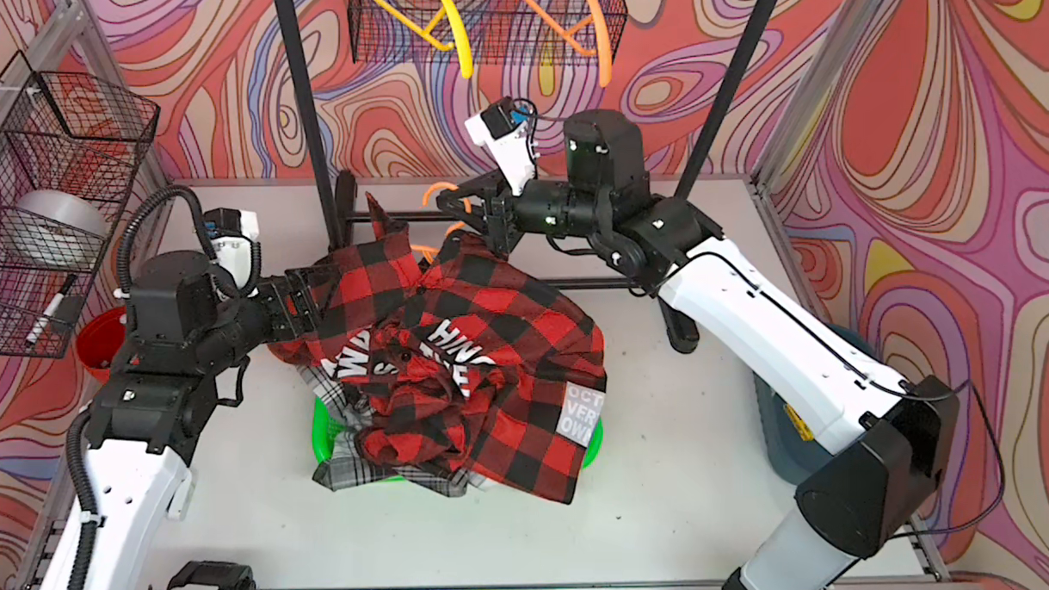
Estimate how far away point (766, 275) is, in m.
1.098
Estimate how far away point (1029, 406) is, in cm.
70.7
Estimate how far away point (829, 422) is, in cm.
46.1
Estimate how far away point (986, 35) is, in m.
0.758
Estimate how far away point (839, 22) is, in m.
0.998
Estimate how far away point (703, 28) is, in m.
1.036
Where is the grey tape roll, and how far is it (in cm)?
(66, 228), 71.3 cm
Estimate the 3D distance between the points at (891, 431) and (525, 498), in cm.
41.6
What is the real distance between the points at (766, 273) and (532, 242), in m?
0.646
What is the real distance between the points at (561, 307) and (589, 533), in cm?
33.5
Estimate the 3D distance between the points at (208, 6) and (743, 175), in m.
1.042
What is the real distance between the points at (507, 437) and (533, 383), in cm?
8.6
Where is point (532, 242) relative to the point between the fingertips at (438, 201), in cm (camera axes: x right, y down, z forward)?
9.9, 4.6, -4.6
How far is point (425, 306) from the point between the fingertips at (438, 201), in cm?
13.4
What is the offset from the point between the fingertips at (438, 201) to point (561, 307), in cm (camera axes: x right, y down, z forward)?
14.0, 12.1, 0.7
